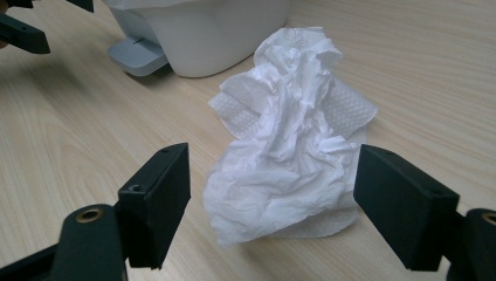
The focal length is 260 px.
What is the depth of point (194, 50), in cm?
23.5
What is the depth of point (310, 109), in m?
0.153
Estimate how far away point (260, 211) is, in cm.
13.8
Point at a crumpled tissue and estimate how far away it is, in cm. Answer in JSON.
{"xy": [289, 137], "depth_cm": 14.9}
